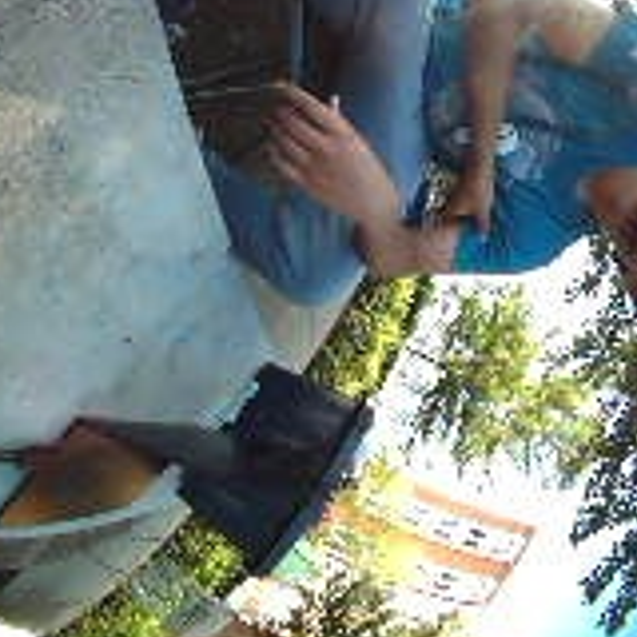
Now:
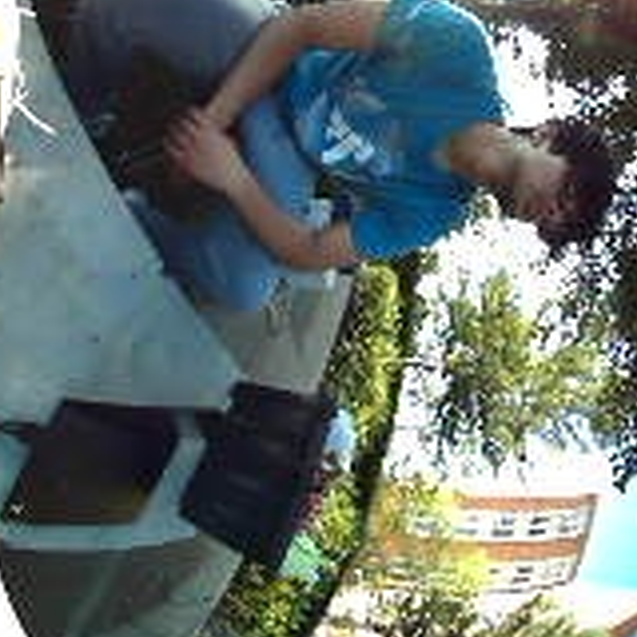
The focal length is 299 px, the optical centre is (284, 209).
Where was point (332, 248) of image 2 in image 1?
[431, 257]
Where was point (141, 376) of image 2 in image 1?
[175, 373]
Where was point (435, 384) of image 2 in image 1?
[427, 374]
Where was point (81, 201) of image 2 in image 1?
[137, 149]
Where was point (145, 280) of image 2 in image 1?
[204, 264]
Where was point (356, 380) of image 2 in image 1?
[354, 352]
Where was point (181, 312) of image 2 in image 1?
[235, 298]
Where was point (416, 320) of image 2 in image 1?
[423, 305]
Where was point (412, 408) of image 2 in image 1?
[396, 389]
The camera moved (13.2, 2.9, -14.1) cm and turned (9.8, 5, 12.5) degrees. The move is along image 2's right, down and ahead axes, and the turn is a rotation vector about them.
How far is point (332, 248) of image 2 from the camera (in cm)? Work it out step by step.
Same point in image 1: (431, 257)
Lens distortion: too large to triangulate
Depth ≈ 64.0 cm
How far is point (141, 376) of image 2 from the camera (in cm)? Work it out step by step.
Same point in image 1: (175, 373)
Lens distortion: too large to triangulate
Depth ≈ 46.5 cm
